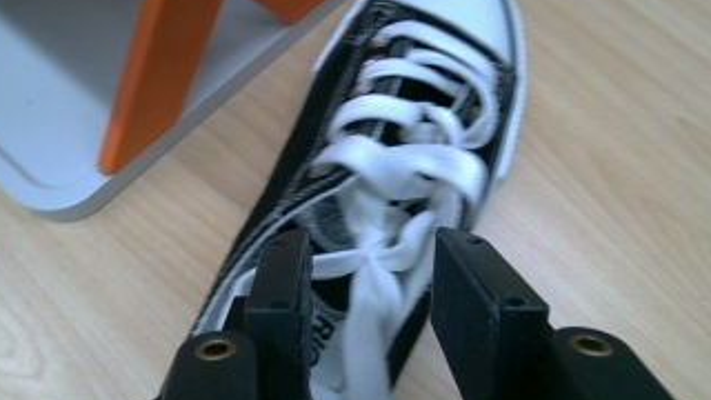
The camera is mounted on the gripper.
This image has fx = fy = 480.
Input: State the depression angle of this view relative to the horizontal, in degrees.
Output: 66
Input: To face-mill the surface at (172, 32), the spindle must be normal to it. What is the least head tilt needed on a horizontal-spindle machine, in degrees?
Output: 0
